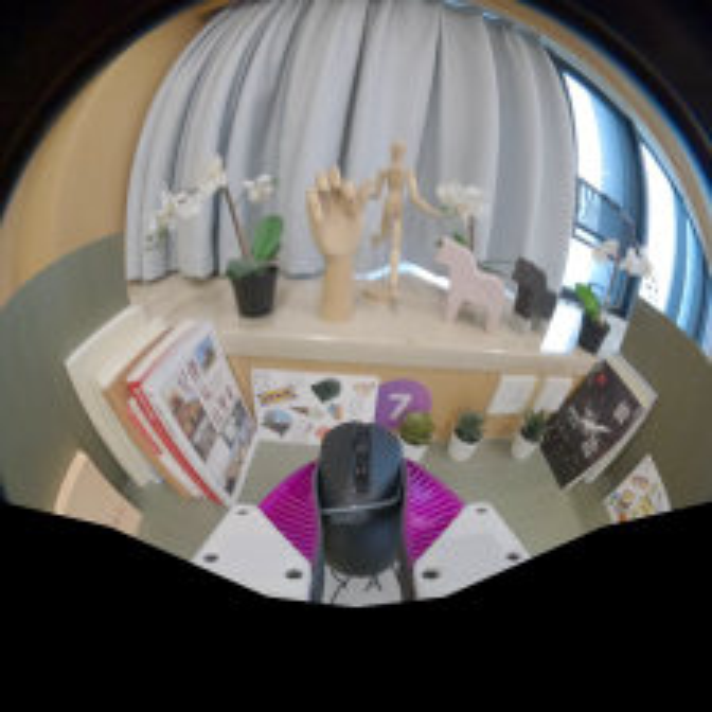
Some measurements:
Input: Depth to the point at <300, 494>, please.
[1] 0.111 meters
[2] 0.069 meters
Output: [1] 0.111 meters
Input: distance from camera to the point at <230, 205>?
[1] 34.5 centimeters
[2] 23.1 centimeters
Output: [1] 34.5 centimeters
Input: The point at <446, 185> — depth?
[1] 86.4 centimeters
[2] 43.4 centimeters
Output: [2] 43.4 centimeters
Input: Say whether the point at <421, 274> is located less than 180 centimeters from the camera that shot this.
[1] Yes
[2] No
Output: [1] Yes
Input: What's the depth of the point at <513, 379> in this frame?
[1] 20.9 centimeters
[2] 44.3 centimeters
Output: [2] 44.3 centimeters
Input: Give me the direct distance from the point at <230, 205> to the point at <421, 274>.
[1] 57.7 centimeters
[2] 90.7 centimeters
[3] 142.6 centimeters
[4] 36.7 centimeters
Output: [1] 57.7 centimeters
